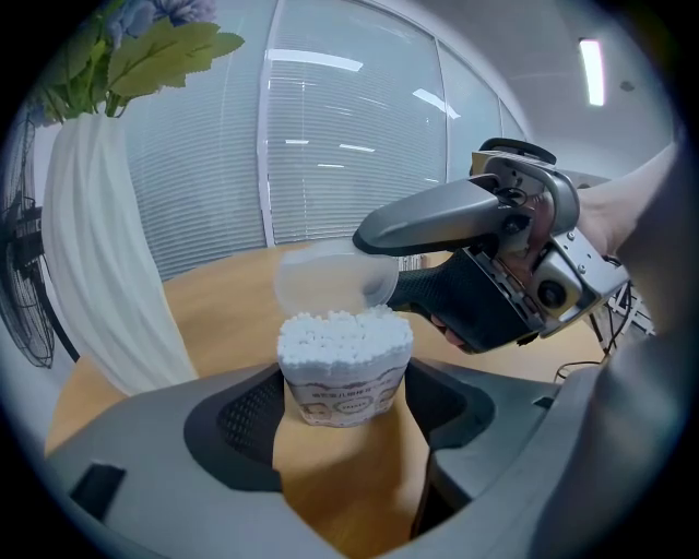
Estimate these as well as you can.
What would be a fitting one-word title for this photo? Gripping
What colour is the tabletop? Light wood brown
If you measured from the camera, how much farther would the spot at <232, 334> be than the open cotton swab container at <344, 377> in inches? 4.2
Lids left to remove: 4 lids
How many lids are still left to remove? There are 4 lids left to remove.
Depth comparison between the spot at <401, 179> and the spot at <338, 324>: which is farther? spot at <401, 179>
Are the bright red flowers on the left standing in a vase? The flowers on the left are in a vase, but they are bluish-purple rather than bright red.
